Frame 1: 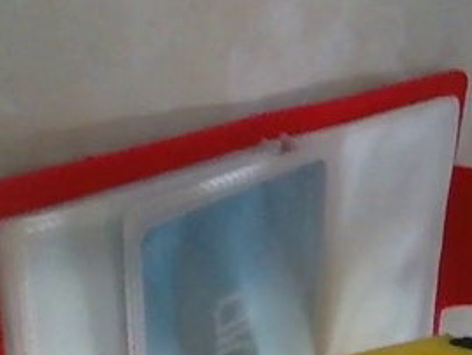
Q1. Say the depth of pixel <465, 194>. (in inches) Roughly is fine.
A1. 8 in

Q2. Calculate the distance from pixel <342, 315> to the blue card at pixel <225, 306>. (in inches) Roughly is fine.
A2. 2 in

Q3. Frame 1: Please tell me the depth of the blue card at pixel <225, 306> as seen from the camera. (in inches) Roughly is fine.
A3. 5 in

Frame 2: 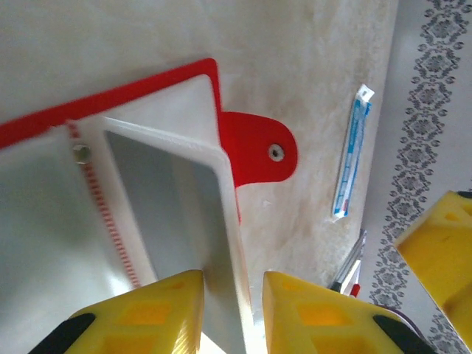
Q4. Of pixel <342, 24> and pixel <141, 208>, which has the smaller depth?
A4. Pixel <141, 208>

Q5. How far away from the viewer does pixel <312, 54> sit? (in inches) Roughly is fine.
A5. 10 in

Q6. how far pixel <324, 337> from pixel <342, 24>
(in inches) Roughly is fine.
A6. 12 in

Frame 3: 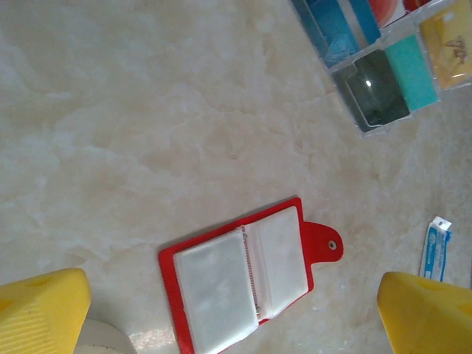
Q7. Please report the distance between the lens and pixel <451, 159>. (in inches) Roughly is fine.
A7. 21 in

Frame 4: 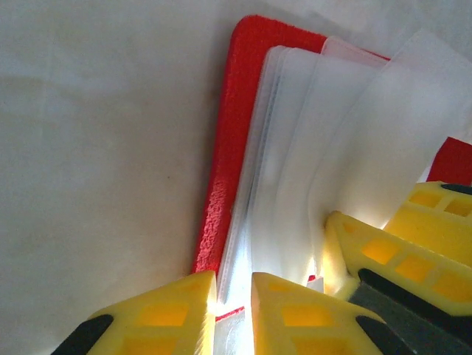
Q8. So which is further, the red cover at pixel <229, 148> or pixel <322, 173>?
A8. Pixel <322, 173>

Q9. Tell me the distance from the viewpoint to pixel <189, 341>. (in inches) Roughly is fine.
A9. 2 in

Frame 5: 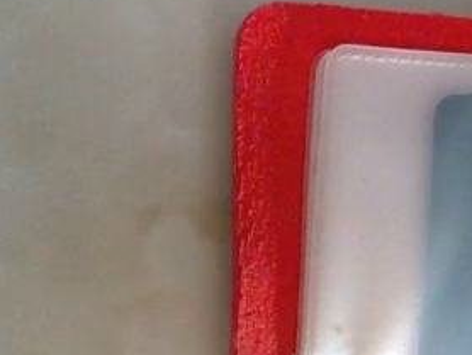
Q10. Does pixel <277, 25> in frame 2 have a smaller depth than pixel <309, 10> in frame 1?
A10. Nope

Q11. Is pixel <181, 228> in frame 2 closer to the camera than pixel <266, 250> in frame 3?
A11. Yep

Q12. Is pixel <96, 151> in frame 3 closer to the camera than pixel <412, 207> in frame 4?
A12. Nope

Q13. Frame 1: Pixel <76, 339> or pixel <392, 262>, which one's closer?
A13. Pixel <76, 339>

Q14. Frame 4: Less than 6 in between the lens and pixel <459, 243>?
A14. Yep

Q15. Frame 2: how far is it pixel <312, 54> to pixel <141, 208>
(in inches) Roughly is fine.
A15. 8 in

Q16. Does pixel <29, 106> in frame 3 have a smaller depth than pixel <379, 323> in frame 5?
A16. Nope

